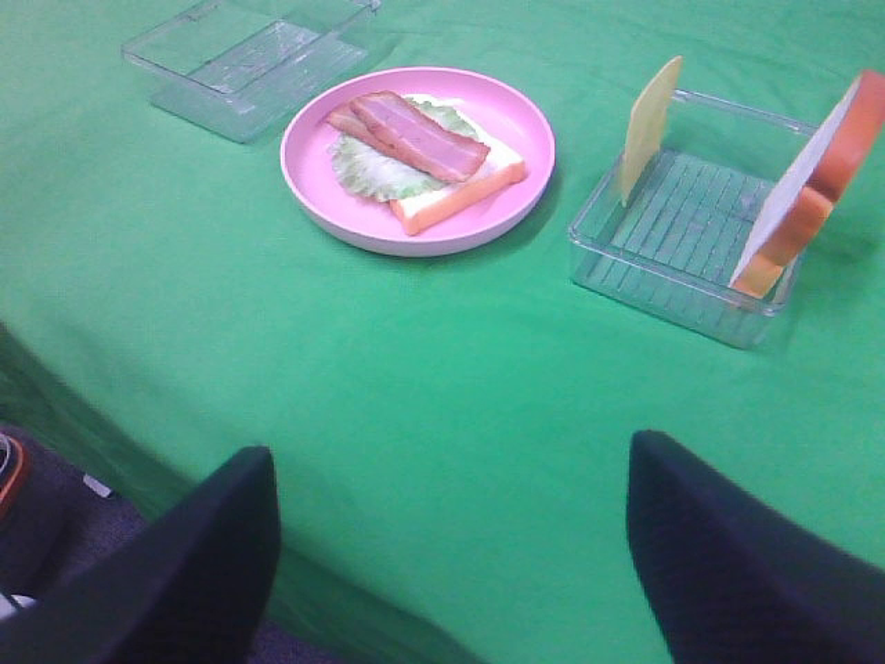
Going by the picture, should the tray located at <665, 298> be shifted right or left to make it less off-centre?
left
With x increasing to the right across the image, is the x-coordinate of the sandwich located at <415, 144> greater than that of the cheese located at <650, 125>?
no
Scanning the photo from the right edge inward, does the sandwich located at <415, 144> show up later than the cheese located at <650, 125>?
yes
